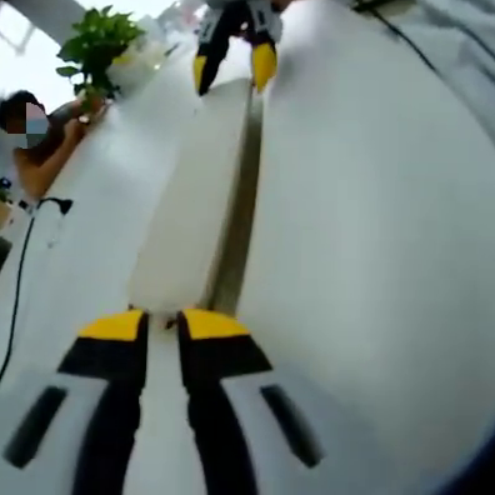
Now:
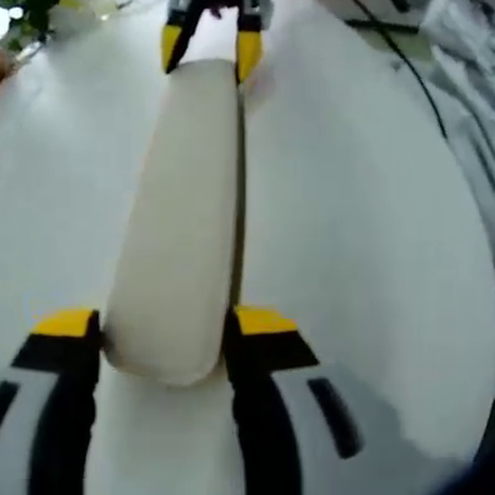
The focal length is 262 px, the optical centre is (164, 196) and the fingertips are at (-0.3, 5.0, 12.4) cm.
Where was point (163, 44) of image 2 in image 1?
[195, 75]
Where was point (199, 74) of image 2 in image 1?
[225, 93]
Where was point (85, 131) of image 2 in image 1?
[150, 169]
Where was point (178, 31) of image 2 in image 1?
[203, 61]
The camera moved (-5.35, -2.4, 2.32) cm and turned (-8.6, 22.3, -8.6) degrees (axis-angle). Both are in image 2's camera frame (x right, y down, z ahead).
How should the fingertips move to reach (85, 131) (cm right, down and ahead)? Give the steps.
Match in image 1: (150, 169)
Lens distortion: too large to triangulate
Depth by eye ≈ 27.7 cm
Right of the camera ≈ -8.8 cm
Down from the camera ≈ -7.3 cm
From the fingertips = (right, down, depth) - fingertips = (-8.8, -7.3, 27.7) - (-0.3, 5.0, 12.4) = (-8.5, -12.3, 15.3) cm
Is that point where the fingertips would close? no
